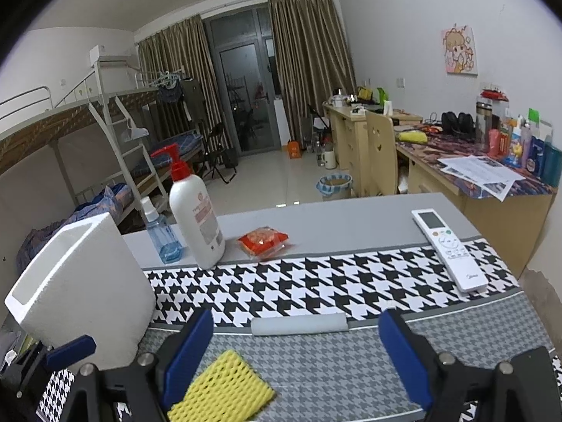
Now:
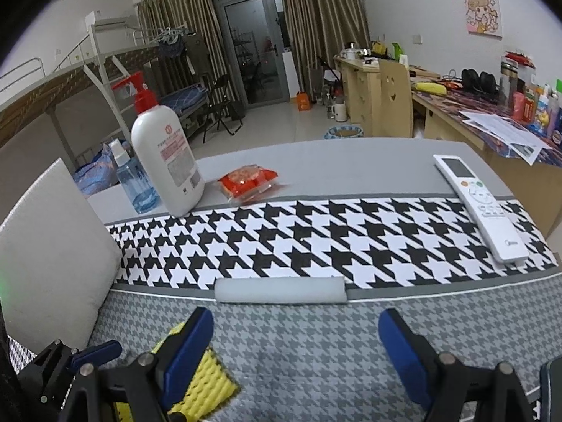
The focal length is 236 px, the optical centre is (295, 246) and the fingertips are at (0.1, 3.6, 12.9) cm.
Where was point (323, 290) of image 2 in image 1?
[331, 322]
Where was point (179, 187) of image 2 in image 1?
[208, 245]
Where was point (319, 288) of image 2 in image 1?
[328, 321]
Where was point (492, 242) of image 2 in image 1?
[455, 278]
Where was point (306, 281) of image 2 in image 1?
[318, 317]
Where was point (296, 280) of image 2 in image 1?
[310, 317]
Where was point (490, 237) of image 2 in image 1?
[454, 274]
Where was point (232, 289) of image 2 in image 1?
[263, 325]
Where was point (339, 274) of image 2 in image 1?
[341, 311]
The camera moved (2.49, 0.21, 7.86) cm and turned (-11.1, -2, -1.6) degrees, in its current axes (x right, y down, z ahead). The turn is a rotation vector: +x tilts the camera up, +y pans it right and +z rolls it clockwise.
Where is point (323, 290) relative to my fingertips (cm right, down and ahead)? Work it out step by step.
In image 1: (331, 322)
Lens distortion: too large to triangulate
Depth by eye ≈ 17.6 cm
Right of the camera = (x - centre x) × depth / focal length = (323 - 295) × 17.6 / 236 = 2.1 cm
Down from the camera = (y - centre y) × depth / focal length = (290 - 246) × 17.6 / 236 = 3.3 cm
From the fingertips = (right, down, depth) - fingertips = (2.1, 3.3, 17.6) - (0.1, 3.6, 12.9) = (2.0, -0.3, 4.7) cm
Between the fingers? no
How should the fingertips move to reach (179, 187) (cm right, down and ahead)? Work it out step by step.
In image 1: (208, 245)
Lens distortion: too large to triangulate
Depth by eye ≈ 26.4 cm
Right of the camera ≈ -14.5 cm
Down from the camera ≈ -7.4 cm
From the fingertips = (right, down, depth) - fingertips = (-14.5, -7.4, 26.4) - (0.1, 3.6, 12.9) = (-14.6, -11.0, 13.5) cm
Between the fingers? no
